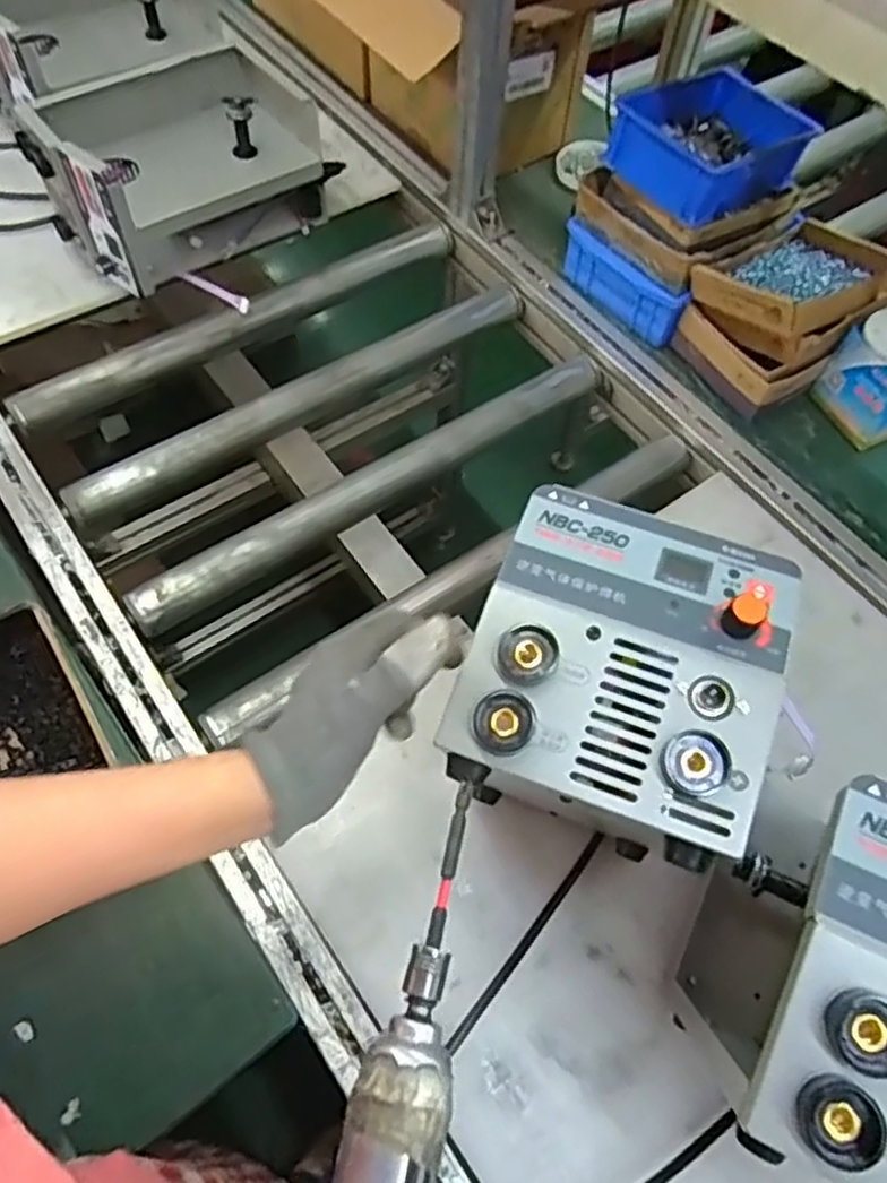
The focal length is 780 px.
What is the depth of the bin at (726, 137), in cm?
85.3
